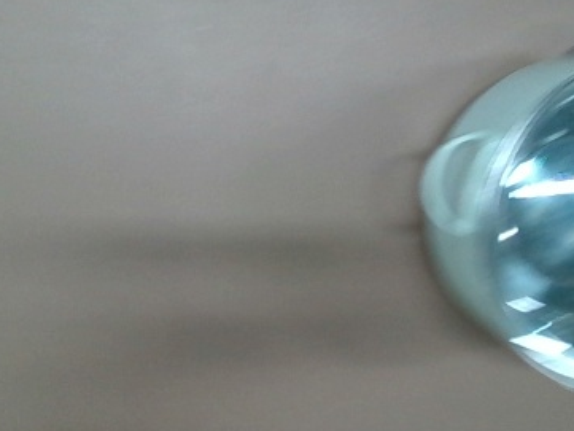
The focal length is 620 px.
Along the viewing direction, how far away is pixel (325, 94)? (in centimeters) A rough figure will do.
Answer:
53 centimeters.
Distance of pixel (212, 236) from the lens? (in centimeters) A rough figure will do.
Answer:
54 centimeters.
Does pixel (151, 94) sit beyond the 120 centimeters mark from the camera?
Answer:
No.
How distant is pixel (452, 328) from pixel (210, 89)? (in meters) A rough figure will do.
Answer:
0.31 meters.
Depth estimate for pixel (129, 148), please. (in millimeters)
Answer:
526 millimeters.
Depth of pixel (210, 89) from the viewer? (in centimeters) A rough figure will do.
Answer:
52 centimeters.
